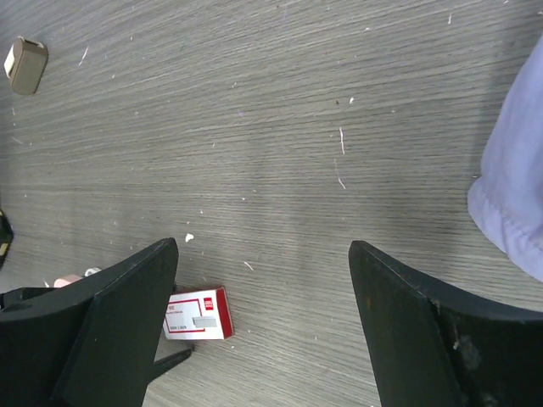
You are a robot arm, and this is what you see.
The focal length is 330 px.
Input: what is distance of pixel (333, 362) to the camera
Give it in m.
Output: 0.220 meters
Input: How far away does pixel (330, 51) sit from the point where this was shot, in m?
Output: 0.208 meters
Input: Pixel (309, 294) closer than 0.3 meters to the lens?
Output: Yes
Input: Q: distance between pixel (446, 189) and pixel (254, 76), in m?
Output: 0.149 meters
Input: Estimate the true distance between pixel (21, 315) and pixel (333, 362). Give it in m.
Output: 0.197 meters
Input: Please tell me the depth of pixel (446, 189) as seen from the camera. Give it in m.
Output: 0.178 meters
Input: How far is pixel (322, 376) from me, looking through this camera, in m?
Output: 0.224 meters
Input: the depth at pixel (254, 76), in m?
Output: 0.240 meters
